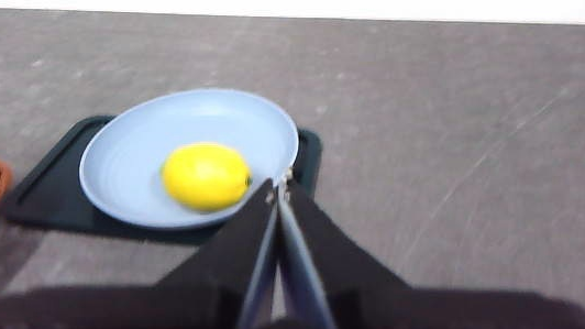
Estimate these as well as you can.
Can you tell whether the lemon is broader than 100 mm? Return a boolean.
false

